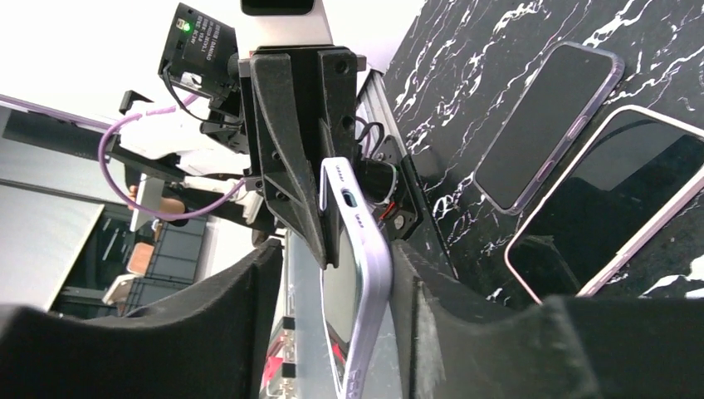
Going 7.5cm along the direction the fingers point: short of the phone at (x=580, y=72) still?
yes
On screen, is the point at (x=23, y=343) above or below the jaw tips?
In the frame, the point at (x=23, y=343) is below the jaw tips.
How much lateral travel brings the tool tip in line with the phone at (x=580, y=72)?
Approximately 19.7cm to the right.
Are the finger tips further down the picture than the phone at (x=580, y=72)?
Yes.
